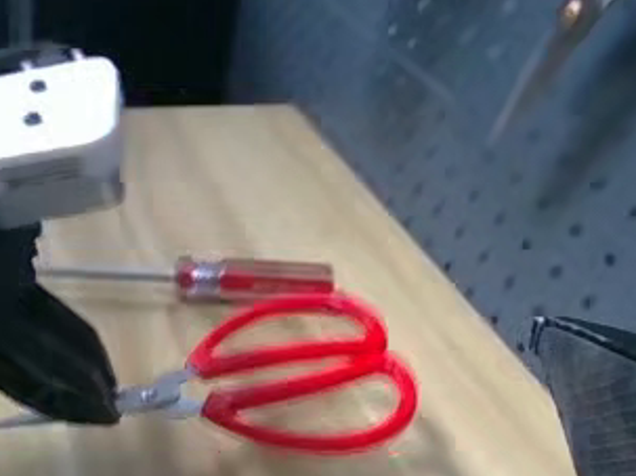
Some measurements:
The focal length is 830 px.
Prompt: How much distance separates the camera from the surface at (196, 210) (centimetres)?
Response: That's 49.4 centimetres.

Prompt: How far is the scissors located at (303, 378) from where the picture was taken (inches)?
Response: Around 13.6 inches.

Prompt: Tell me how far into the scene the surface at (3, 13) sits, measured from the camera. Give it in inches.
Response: Looks like 33.4 inches.

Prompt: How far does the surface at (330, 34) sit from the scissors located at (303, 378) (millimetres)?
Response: Just about 320 millimetres.

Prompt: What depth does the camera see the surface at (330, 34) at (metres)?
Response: The camera is 0.595 metres from the surface at (330, 34).

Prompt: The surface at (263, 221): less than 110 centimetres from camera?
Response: Yes.

